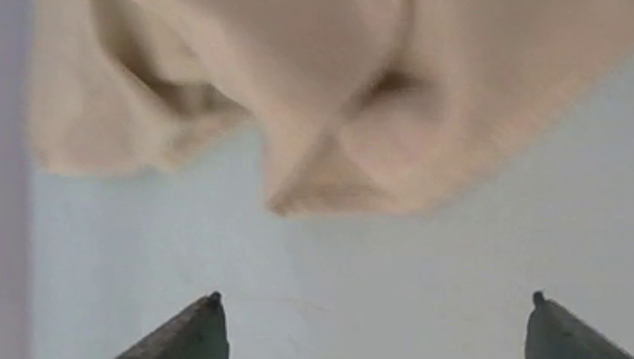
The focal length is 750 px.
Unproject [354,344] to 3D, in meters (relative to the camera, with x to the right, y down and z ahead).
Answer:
(0.016, 0.067, 0.299)

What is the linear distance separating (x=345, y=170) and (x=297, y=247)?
4.6 cm

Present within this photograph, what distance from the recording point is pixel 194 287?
0.396 metres

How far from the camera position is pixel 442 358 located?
0.262 meters

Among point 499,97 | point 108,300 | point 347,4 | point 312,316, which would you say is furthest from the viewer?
point 108,300

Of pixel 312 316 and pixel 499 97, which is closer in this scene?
pixel 499 97

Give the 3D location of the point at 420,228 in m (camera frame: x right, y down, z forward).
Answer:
(0.038, 0.018, 0.271)

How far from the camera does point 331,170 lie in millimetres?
309

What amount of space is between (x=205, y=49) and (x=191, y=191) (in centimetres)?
12.4

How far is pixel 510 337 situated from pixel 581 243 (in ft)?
0.135

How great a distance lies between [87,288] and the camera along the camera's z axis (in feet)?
1.661

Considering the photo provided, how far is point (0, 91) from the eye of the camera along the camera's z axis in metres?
0.680

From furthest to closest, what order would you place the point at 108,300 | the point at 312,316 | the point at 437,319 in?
the point at 108,300
the point at 312,316
the point at 437,319

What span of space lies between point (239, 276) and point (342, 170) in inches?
3.55

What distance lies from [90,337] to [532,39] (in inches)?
14.81

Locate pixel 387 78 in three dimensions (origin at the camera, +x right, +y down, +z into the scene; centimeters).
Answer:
(2.7, -3.7, 28.0)

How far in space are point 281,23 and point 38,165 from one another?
13.71 inches

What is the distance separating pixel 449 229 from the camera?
26.0 cm

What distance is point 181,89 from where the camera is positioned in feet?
1.235

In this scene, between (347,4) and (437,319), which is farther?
(347,4)

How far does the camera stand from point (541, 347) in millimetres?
127

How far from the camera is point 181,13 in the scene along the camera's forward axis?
0.953 feet
